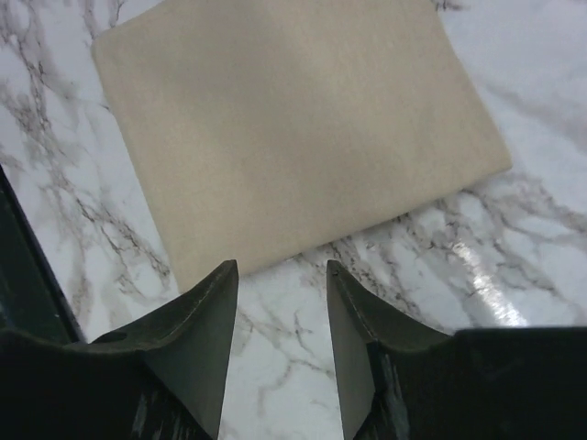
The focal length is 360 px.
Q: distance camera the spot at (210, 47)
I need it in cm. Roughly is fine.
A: Somewhere near 30 cm.
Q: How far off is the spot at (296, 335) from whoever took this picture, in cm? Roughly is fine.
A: Depth: 28 cm.
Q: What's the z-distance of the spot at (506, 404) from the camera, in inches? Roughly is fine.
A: Approximately 1 in.
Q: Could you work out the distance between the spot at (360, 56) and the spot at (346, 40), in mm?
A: Somewhere around 17 mm.
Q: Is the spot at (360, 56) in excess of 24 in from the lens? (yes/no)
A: No.
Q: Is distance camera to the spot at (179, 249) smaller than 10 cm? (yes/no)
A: No.
